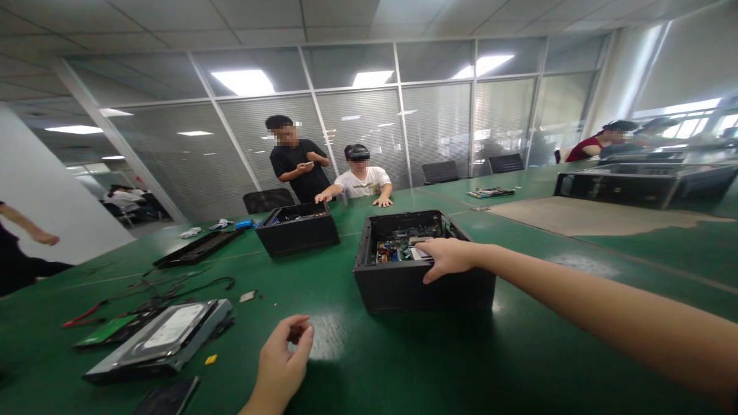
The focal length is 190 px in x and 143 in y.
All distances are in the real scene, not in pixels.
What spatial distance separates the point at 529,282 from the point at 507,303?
220 mm

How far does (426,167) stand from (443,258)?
2.356 metres

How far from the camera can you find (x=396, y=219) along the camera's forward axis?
70.1cm

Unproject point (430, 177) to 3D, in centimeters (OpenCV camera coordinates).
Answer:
(78.5, -50.6, 242.7)

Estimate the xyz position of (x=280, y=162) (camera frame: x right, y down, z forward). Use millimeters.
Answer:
(-790, -527, 1717)

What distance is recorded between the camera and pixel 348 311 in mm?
443

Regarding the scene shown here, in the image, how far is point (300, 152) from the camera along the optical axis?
5.724 feet

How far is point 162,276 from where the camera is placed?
738 mm

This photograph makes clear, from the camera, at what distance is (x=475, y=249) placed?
297 millimetres

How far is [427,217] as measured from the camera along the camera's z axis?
0.686 metres

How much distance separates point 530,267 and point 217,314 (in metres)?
0.671

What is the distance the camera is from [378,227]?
718 millimetres

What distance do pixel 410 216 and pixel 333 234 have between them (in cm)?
34.0

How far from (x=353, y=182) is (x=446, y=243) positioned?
1.410 meters

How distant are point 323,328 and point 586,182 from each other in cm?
143.4

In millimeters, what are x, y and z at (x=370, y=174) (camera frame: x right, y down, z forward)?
(17, -388, 1682)

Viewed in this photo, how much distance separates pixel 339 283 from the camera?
56.3 cm

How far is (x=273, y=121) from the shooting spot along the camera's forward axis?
1483mm
